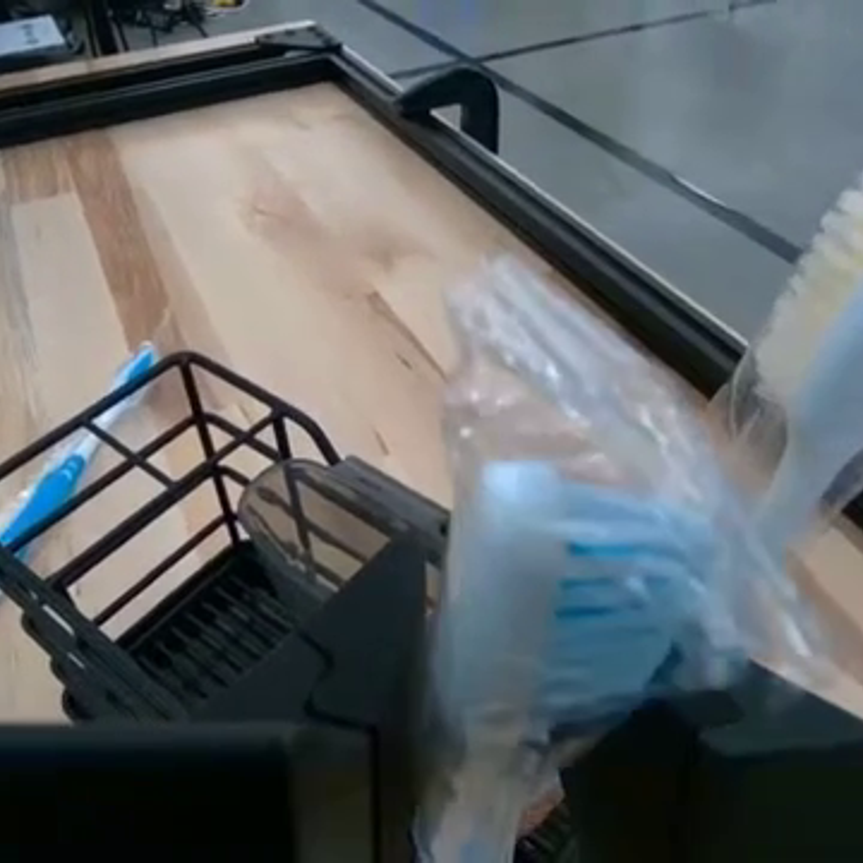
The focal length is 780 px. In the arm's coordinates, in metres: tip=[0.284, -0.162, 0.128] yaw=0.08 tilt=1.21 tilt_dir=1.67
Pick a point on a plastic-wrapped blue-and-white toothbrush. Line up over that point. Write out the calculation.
Plastic-wrapped blue-and-white toothbrush: at (528, 564)
Going straight down, the gripper lands: below the image
Offset right in the image: about 0.002 m
Offset up in the image: about -0.027 m, after correcting for the viewing angle (in raw pixels, the point is above the landing spot)
Image right, in the arm's axes = (cos(yaw), sin(yaw)) = (cos(0.08), sin(0.08)) = (0.997, 0.080)
Image up, in the arm's axes = (-sin(yaw), cos(yaw)) = (-0.080, 0.997)
Move = offset right * image right + offset up * image up = 0.002 * (0.997, 0.080) + (-0.027) * (-0.080, 0.997) = (0.004, -0.027) m
Goal = tip + move = (0.284, -0.162) + (0.004, -0.027) = (0.288, -0.189) m
Distance to move = sqrt(0.004^2 + (-0.027)^2) = 0.027 m
Lined up to begin with (within 0.02 m)? 0.027 >= 0.02, so no
